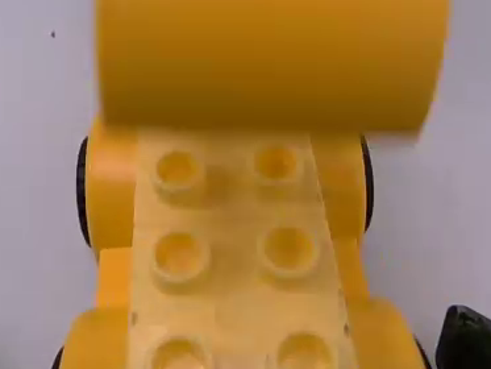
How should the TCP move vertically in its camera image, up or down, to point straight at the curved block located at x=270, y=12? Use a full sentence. In the wrist camera frame, the gripper points at the curved block located at x=270, y=12 by going up.
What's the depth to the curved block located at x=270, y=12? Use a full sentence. The z-distance from the camera to the curved block located at x=270, y=12 is 4.7 cm.
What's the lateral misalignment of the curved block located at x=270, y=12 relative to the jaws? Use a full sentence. To line the gripper up with the curved block located at x=270, y=12, it needs to move 0.7 cm to the right.
